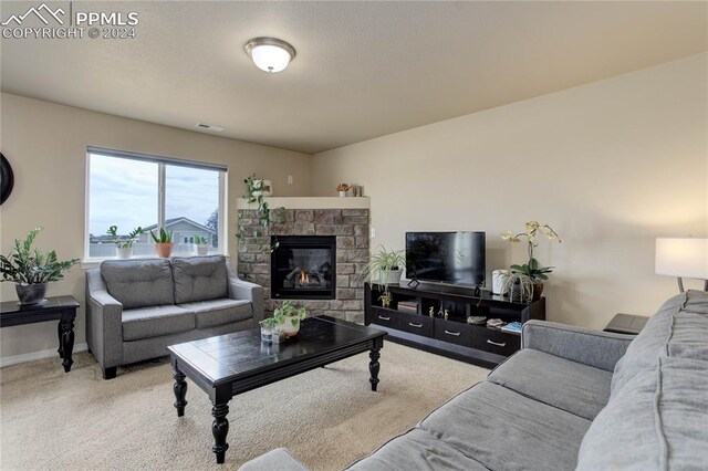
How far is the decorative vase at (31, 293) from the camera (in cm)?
291.8
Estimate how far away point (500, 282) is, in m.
3.209
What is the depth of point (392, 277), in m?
3.959
